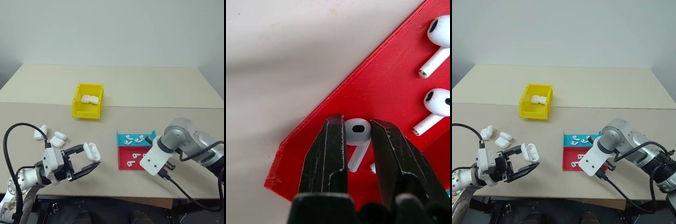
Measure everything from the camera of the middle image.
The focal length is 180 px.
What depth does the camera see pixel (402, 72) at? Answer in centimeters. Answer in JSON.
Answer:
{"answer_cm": 9.9}
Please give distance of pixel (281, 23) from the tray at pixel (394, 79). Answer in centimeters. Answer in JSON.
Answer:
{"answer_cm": 6.4}
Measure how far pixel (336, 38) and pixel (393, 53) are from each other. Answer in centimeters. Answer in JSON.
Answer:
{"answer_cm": 3.0}
